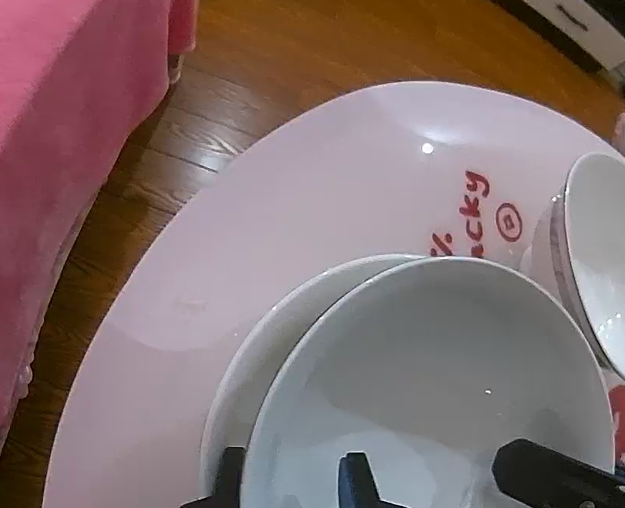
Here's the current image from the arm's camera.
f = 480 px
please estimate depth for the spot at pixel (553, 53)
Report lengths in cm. 168.3 cm.
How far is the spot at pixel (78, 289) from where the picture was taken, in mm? 869 mm.
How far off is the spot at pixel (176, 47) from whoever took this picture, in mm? 712 mm.
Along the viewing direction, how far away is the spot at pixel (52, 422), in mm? 747 mm.
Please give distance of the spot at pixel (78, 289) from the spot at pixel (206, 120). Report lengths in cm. 47.6 cm.
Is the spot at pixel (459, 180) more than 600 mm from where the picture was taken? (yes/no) No.
